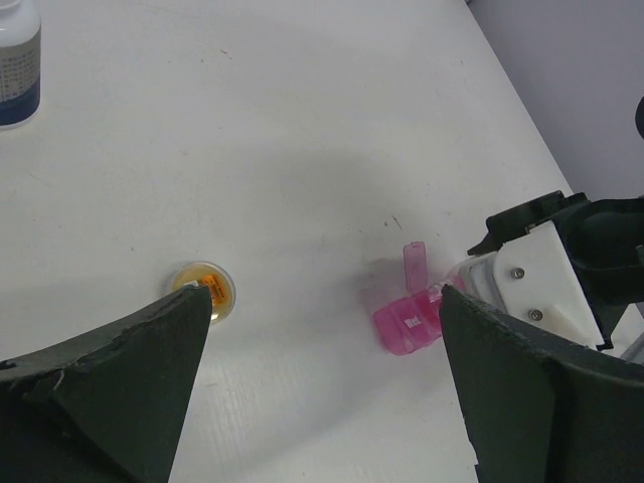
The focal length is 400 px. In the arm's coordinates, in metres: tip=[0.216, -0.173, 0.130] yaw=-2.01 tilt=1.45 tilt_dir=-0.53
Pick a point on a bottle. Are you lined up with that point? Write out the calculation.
Bottle: at (27, 77)
Spot straight below the gripper: (215, 358)
Error right in the picture ≈ -0.132 m
Error up in the picture ≈ 0.115 m
Picture right, in the arm's axes = (cos(yaw), sin(yaw)) = (cos(-2.01), sin(-2.01)) = (-0.425, -0.905)
Picture up, in the arm's axes = (-sin(yaw), cos(yaw)) = (0.905, -0.425)
Move = error right × picture right + error up × picture up = -0.132 × (-0.425, -0.905) + 0.115 × (0.905, -0.425) = (0.160, 0.071) m
Target = tip + move = (0.216, -0.173) + (0.160, 0.071) = (0.376, -0.102) m
Length of the move = √(0.160² + 0.071²) = 0.175 m
Lined up (within 0.02 m)? 0.175 ≥ 0.02, so no
